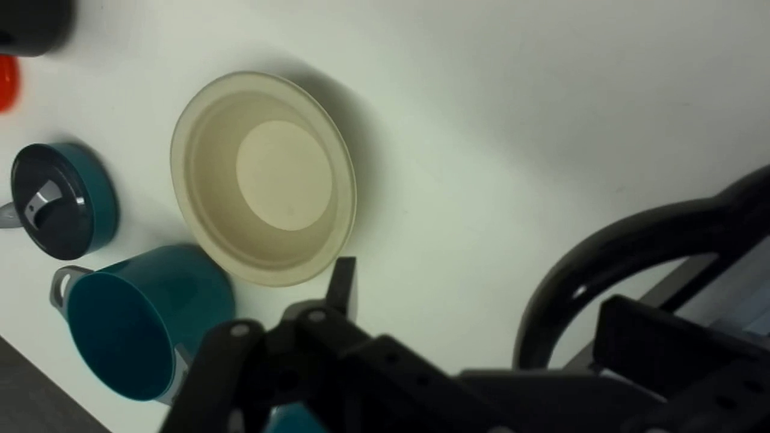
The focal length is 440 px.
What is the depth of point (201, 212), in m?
0.353
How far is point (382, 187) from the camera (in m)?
0.328
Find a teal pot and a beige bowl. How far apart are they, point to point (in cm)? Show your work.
Teal pot: at (174, 300), depth ≈ 34.7 cm
Beige bowl: at (283, 174), depth ≈ 35.4 cm
Offset in the image plane ≈ 13.0 cm
Depth offset = 35.4 − 34.7 = 0.7 cm
Distance = √(offset in the image plane² + depth offset²) = √(13.0² + 0.7²) = 13.0 cm
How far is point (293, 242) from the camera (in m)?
0.353
